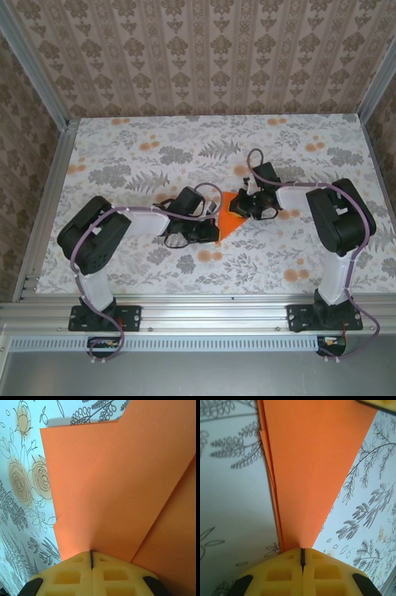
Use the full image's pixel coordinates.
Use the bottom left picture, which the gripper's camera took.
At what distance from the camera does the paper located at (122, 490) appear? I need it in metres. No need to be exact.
0.06 metres.
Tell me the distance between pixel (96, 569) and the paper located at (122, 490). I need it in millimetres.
35 millimetres.
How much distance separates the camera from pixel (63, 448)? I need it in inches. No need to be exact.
3 inches.
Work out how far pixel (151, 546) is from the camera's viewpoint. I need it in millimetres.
64 millimetres.
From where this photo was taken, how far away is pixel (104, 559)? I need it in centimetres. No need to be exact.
8 centimetres.
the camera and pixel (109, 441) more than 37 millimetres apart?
Yes.
